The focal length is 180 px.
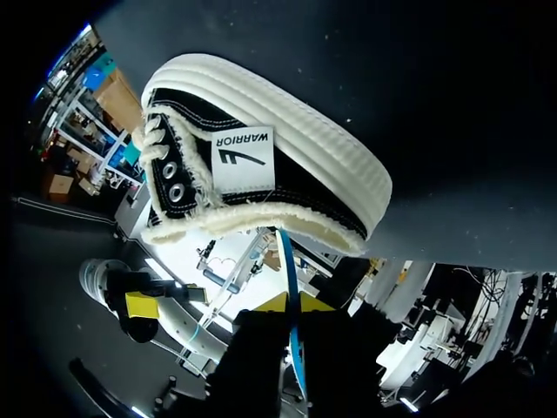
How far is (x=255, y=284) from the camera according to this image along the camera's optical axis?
8.680 ft

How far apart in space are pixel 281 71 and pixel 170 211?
0.10 meters

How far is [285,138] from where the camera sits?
0.293ft

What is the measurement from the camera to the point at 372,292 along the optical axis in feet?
4.42

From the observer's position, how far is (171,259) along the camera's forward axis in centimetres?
246.3

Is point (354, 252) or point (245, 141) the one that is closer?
point (245, 141)

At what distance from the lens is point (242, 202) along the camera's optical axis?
0.306ft

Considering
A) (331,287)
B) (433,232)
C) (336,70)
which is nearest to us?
(336,70)

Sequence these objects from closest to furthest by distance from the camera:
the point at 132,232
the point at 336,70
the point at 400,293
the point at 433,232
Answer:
the point at 336,70 → the point at 433,232 → the point at 400,293 → the point at 132,232

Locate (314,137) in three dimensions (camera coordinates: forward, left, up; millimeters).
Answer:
(91, -13, 46)

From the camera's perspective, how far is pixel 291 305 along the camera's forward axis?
0.09m

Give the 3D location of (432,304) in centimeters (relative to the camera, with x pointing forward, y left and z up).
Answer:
(79.9, -89.9, -51.9)

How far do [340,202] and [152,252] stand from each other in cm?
324.9

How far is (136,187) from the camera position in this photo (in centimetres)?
234.2

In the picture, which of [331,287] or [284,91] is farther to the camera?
[331,287]

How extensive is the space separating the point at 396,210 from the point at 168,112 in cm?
18.8

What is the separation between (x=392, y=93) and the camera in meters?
0.06

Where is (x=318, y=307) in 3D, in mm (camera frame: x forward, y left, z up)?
(86, -15, -44)

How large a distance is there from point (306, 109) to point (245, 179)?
0.177 feet

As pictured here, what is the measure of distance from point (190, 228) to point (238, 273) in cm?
156.5

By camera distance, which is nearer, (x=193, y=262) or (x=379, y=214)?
(x=379, y=214)

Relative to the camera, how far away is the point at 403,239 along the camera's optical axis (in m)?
0.16

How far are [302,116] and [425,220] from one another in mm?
113
